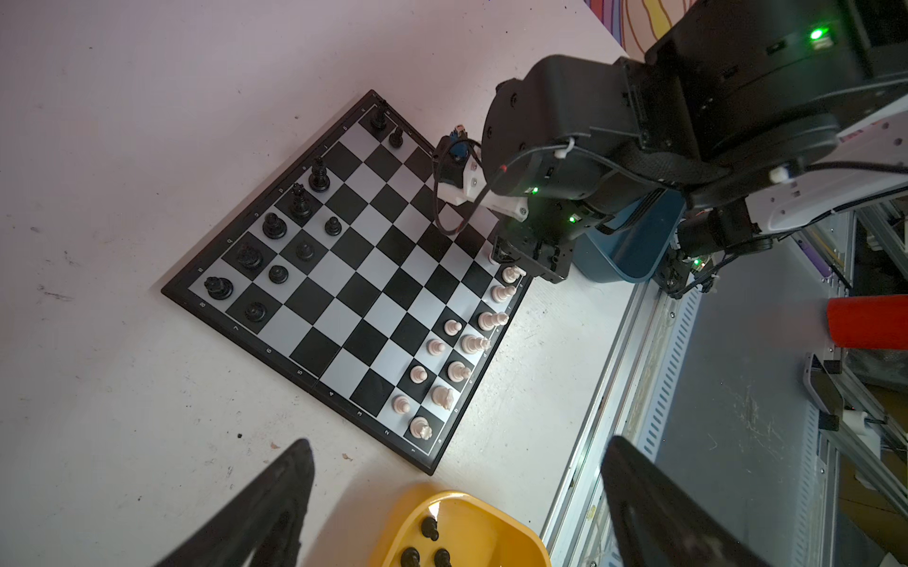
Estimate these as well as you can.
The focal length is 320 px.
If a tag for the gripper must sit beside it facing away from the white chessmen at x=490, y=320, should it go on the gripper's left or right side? left
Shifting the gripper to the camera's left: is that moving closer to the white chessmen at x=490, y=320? no
